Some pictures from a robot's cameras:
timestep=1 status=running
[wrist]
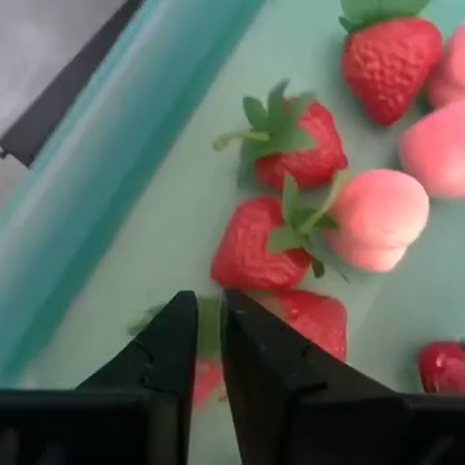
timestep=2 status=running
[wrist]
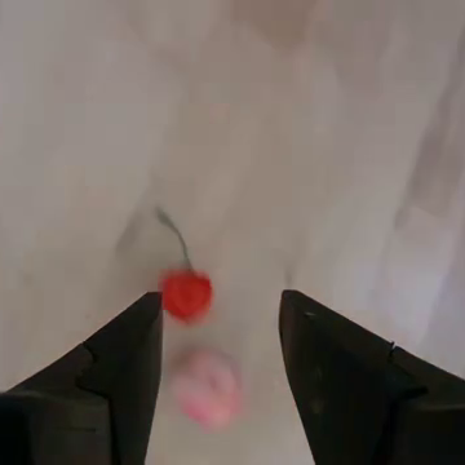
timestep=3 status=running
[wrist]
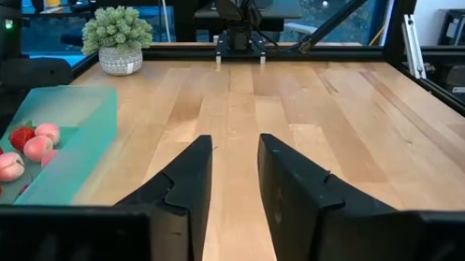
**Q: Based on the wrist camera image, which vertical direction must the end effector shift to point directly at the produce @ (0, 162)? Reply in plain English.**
Down.

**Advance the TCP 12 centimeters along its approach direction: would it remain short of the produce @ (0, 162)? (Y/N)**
Y

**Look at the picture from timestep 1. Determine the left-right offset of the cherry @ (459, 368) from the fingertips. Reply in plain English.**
Estimate: 8.1 centimeters right.

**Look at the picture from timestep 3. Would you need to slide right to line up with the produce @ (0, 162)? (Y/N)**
N

